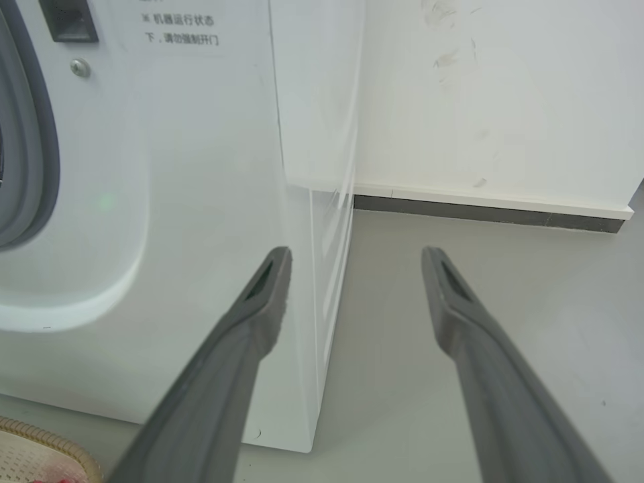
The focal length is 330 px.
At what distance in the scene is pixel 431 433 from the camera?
1.465ft

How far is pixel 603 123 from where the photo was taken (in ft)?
2.021

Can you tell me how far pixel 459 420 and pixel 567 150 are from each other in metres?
0.601

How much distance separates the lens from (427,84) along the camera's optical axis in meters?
0.653

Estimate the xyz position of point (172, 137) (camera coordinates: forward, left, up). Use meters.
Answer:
(0.161, 0.070, 0.049)

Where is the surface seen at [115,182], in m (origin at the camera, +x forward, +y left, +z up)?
(0.210, 0.125, 0.036)

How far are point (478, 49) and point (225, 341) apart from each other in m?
0.719

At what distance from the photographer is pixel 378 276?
68.7 centimetres

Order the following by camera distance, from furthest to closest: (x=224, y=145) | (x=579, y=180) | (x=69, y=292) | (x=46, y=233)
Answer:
(x=579, y=180) → (x=69, y=292) → (x=46, y=233) → (x=224, y=145)

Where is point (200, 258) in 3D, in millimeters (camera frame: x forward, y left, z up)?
(211, 75, -10)

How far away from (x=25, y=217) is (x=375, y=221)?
68.1 cm

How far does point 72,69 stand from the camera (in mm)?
166

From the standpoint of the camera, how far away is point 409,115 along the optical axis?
700 millimetres

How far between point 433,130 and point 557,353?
0.498 metres

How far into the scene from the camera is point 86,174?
21.2 cm

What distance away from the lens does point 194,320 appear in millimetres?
258

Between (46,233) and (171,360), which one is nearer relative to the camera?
(46,233)

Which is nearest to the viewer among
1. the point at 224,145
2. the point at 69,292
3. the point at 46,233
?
the point at 224,145

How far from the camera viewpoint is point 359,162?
2.598ft

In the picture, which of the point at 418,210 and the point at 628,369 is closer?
the point at 628,369

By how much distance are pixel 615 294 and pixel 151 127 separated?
2.745 ft

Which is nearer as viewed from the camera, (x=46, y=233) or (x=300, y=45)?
(x=300, y=45)
